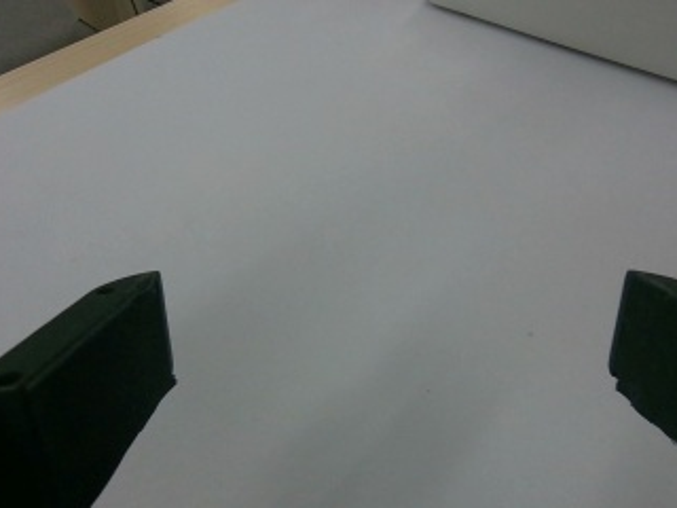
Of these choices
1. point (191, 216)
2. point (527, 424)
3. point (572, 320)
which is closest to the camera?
point (527, 424)

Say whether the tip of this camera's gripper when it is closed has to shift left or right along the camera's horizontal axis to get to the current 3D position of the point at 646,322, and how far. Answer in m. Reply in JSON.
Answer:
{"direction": "right", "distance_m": 0.042}

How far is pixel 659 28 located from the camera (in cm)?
28.1

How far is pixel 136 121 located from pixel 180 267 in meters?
0.132

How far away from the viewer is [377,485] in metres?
0.163

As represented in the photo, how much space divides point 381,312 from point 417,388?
39 millimetres

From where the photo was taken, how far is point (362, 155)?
0.276 m

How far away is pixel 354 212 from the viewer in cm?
24.7

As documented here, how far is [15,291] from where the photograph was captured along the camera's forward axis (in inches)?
8.77

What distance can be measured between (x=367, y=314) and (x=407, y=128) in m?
0.139

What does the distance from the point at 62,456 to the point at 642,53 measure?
14.63 inches

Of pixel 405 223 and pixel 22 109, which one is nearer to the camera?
pixel 405 223

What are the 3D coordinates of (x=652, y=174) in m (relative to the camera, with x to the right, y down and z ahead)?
(0.178, -0.045, 0.253)

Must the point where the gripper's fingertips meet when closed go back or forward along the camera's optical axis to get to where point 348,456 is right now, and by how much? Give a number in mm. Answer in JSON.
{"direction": "forward", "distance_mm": 57}

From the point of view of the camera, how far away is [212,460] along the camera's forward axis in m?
0.172

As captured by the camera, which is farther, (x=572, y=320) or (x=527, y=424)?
(x=572, y=320)

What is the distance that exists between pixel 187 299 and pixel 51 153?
0.151 m

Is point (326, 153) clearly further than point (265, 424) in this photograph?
Yes

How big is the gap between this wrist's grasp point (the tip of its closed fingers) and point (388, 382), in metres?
0.087

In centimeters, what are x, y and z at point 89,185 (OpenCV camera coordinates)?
(-14.3, -4.0, 26.8)

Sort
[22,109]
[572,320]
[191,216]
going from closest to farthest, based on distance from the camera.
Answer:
1. [572,320]
2. [191,216]
3. [22,109]

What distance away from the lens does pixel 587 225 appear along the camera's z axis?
0.234m

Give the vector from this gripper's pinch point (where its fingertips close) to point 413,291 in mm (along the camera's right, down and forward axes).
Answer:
(22, 10, 101)

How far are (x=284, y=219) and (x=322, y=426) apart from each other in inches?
4.41

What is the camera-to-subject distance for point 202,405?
7.28 inches

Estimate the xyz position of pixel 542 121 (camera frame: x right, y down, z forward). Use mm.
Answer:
(130, -84, 288)

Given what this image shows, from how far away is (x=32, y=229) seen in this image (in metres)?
0.247
